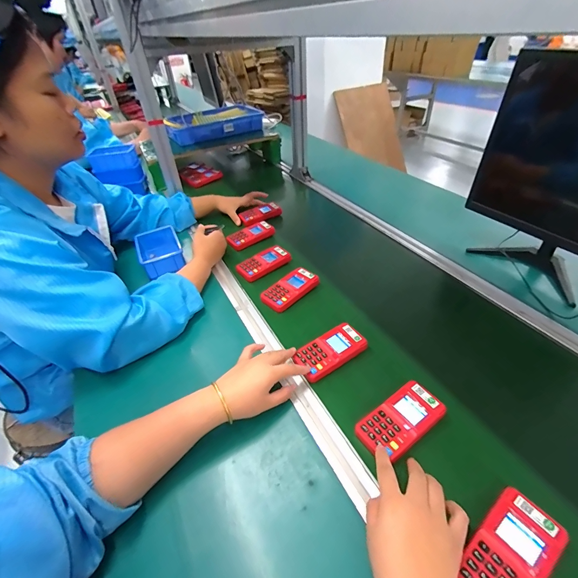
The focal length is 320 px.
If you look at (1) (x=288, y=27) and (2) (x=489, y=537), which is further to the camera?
(1) (x=288, y=27)

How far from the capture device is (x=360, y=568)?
1.114 ft

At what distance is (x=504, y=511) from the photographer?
1.163 feet

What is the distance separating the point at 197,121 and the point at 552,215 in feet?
4.10

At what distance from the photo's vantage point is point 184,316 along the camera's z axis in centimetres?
59.7

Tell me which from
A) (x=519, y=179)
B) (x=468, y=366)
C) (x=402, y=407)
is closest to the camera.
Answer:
(x=402, y=407)

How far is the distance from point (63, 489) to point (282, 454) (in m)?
0.24

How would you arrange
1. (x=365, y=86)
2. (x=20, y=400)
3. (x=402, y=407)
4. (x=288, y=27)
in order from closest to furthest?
(x=402, y=407) → (x=20, y=400) → (x=288, y=27) → (x=365, y=86)

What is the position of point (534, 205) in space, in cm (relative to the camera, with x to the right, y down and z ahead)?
(79.0, -27.0, 103.5)

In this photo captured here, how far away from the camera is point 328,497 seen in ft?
1.27

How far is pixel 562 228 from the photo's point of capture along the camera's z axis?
3.193 ft

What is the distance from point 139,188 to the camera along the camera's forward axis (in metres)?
1.12

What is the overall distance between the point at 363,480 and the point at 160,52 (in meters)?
0.97

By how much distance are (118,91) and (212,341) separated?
2.45 m

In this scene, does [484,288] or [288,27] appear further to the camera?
[288,27]

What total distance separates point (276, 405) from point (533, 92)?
1286mm

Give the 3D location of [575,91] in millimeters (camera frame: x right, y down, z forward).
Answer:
(902, -623, 1013)

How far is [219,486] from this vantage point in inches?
15.98

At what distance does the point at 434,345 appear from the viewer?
796 millimetres

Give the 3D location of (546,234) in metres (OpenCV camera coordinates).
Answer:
(0.550, -0.116, 0.686)

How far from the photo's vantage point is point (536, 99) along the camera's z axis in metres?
1.05

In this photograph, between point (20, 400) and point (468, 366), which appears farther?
point (468, 366)

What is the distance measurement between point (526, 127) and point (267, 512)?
1389 mm
